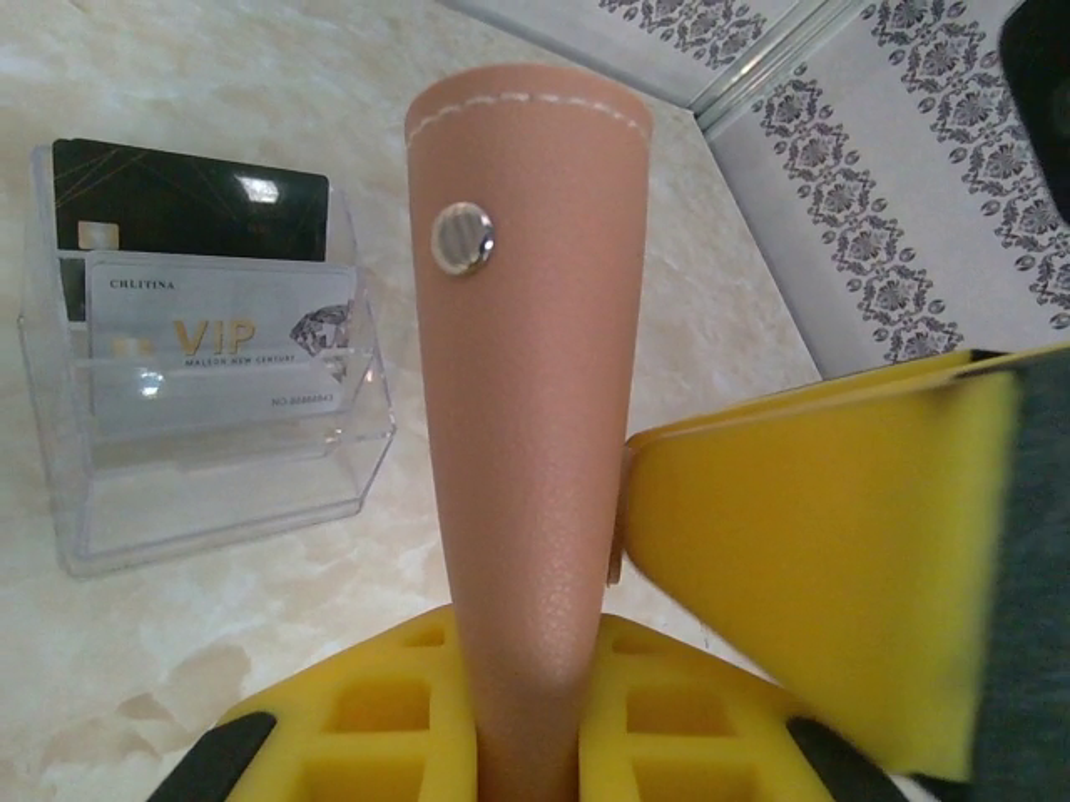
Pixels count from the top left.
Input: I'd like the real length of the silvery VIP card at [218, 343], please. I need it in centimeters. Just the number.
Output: 8.8
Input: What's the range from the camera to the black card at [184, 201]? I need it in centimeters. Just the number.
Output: 21.9
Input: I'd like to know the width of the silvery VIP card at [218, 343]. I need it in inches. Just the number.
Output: 2.3
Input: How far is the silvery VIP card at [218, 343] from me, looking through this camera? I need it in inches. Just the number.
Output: 8.8
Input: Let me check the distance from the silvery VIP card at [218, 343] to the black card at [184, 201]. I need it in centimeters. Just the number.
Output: 4.8
